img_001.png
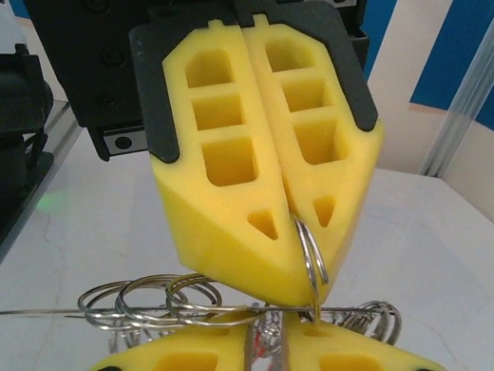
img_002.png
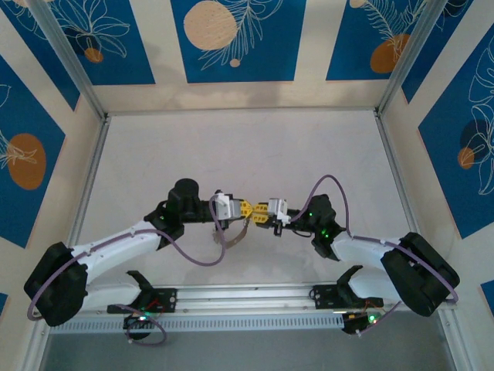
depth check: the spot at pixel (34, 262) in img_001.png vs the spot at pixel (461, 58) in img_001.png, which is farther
The spot at pixel (461, 58) in img_001.png, by depth.
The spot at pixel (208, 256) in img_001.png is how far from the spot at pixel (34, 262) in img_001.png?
roughly 31.5 cm
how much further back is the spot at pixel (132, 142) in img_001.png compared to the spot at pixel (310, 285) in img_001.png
by 7.3 cm
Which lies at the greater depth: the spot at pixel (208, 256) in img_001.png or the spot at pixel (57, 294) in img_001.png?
The spot at pixel (57, 294) in img_001.png, I'd say.
